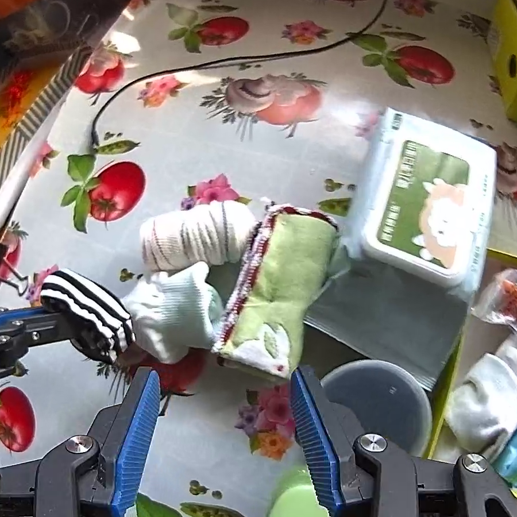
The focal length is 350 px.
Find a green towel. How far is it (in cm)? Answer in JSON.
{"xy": [285, 263], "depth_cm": 22.4}
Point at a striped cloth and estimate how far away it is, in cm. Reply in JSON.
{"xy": [103, 328], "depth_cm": 21.3}
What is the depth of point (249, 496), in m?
0.218
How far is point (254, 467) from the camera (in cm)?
22.4
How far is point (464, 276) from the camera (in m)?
0.160
